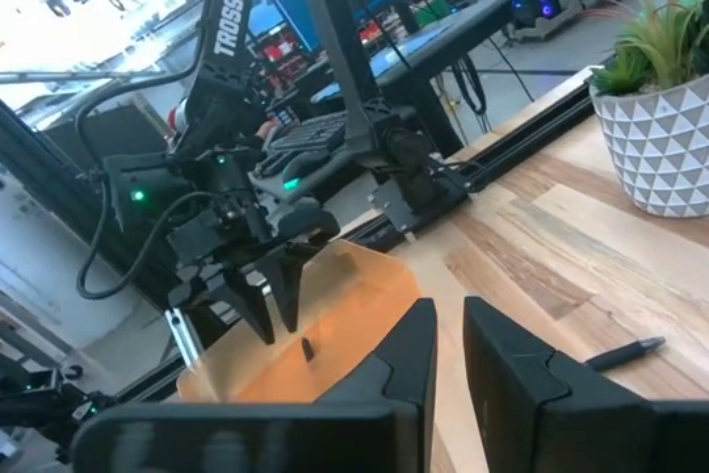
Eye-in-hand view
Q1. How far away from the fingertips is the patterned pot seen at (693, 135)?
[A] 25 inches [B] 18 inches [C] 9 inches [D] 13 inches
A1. D

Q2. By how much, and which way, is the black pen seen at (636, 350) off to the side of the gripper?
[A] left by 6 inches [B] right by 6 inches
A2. B

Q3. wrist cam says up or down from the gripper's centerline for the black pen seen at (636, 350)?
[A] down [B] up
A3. A

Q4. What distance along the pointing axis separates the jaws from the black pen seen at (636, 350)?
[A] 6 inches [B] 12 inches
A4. A

